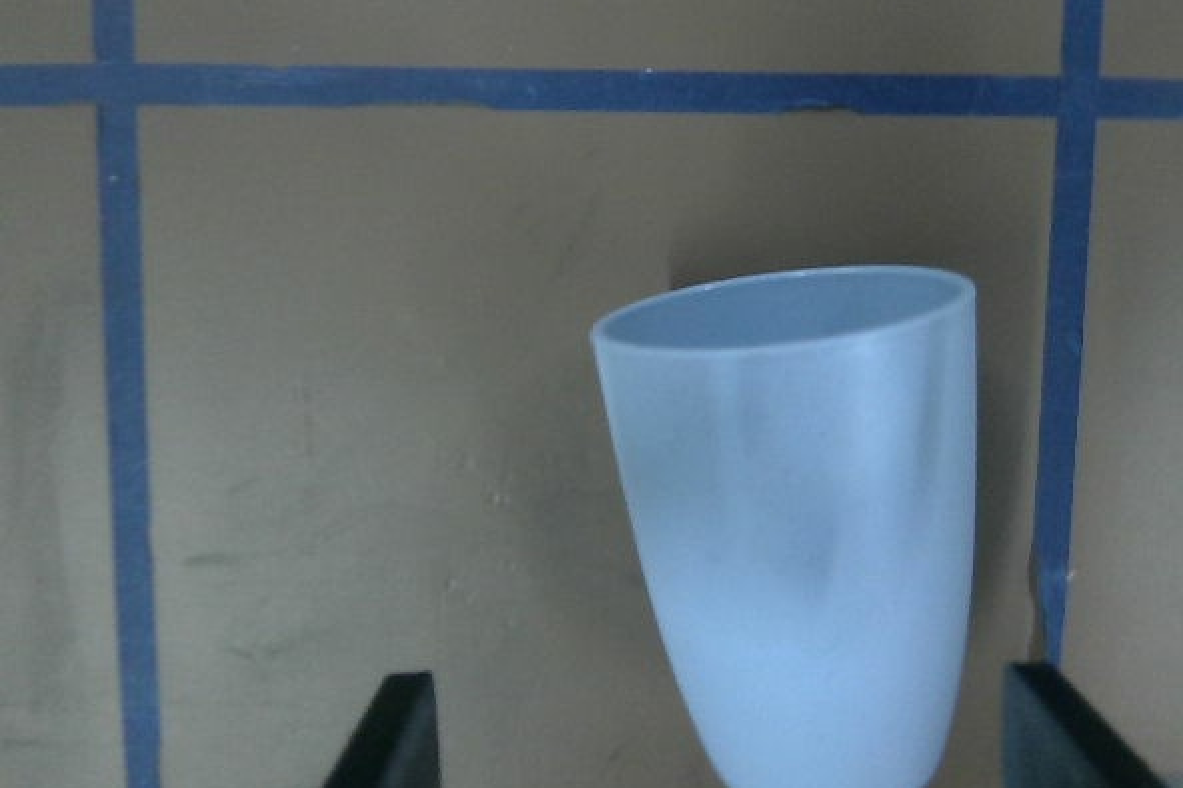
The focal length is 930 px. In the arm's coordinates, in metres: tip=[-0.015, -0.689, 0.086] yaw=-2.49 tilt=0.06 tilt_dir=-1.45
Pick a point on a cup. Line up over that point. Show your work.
Cup: at (801, 553)
Where the gripper would land: (703, 641)
Offset right in the image ~ 0.017 m
Offset up in the image ~ 0.021 m
Image right, in the arm's axes = (cos(yaw), sin(yaw)) = (cos(-2.49), sin(-2.49)) = (-0.795, -0.606)
Image up, in the arm's axes = (-sin(yaw), cos(yaw)) = (0.606, -0.795)
Move = offset right * image right + offset up * image up = 0.017 * (-0.795, -0.606) + 0.021 * (0.606, -0.795) = (-0.001, -0.027) m
Goal = tip + move = (-0.015, -0.689) + (-0.001, -0.027) = (-0.016, -0.716) m
Distance to move = sqrt((-0.001)**2 + (-0.027)**2) = 0.027 m
Lined up before moving (within 0.02 m)? 0.027 >= 0.02, so no
